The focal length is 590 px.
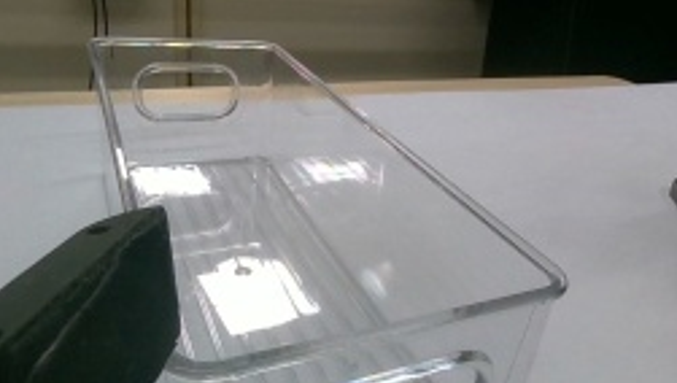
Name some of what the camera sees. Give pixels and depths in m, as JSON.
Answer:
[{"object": "bin", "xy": [316, 273], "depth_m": 0.270}]

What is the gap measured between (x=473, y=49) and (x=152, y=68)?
1.810 m

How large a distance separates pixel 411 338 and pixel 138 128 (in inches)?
10.38

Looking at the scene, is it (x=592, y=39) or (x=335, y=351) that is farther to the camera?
(x=592, y=39)

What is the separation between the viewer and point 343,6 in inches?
66.85

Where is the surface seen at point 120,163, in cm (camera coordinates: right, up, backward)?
(-6.4, 0.8, -18.0)

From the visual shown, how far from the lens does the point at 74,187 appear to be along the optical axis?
12.82 inches

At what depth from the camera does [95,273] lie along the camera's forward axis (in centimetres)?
7.3

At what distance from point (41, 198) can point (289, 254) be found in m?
0.135

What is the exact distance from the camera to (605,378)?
22.1 centimetres

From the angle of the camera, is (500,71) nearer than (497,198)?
No

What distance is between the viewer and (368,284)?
0.834 feet

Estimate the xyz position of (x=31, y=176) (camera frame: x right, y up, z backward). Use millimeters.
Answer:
(-167, 8, -334)

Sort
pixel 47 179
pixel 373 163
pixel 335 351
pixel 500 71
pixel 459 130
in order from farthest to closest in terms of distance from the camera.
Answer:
1. pixel 500 71
2. pixel 459 130
3. pixel 47 179
4. pixel 373 163
5. pixel 335 351

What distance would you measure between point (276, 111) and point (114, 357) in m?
0.274

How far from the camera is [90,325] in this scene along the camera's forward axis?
7.0 cm

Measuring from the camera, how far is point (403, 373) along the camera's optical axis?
0.433 ft

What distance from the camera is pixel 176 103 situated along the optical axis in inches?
14.31
